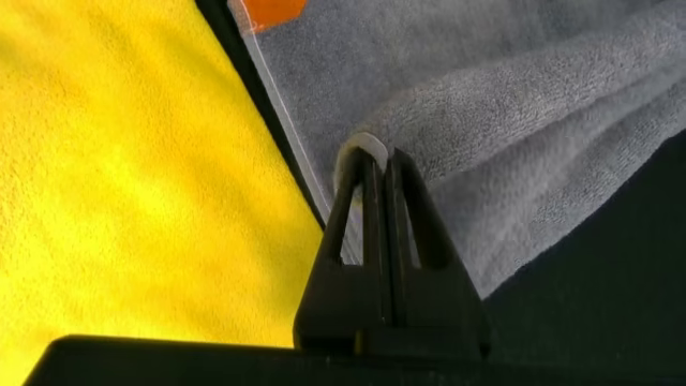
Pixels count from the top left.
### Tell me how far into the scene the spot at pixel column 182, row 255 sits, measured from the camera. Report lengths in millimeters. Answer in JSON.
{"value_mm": 156}

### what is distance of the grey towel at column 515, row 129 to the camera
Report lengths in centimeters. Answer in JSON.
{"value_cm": 16.9}

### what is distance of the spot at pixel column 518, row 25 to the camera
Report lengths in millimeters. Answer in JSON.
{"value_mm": 214}

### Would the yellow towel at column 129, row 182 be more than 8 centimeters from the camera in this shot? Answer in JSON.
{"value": true}

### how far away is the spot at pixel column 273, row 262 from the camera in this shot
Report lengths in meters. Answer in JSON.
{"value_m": 0.167}

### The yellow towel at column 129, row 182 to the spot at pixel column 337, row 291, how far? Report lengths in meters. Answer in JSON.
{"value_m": 0.117}

